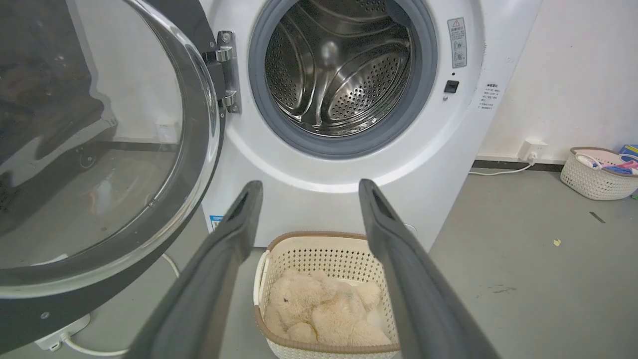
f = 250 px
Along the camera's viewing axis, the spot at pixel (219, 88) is 40.2 cm out.
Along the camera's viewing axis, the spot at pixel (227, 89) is 44.5 cm out.
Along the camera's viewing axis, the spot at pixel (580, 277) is 66.6 cm out.
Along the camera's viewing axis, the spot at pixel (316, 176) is 55.7 cm out.
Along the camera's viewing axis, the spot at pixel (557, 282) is 65.7 cm out.
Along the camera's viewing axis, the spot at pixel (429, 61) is 42.2 cm out.
